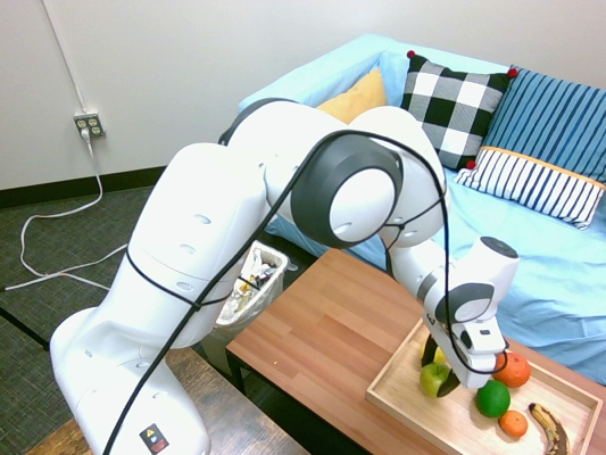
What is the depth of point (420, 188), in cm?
48.7
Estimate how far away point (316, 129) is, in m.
0.402
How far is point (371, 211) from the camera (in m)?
0.387
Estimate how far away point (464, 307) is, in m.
0.696
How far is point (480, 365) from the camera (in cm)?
76.9
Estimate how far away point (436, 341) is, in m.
0.911
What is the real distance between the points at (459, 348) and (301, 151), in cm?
57.8
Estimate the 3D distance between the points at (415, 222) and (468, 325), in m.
0.339
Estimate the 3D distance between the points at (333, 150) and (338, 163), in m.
0.014
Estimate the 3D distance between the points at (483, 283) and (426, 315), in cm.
24.3
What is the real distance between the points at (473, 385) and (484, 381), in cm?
2.1
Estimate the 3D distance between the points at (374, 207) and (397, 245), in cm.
19.7
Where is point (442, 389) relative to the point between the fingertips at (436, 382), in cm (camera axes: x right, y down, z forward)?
-0.2, 0.2, -4.8
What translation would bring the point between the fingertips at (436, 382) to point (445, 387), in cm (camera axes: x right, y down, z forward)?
0.0, -0.5, -5.6
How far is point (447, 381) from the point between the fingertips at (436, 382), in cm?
6.6
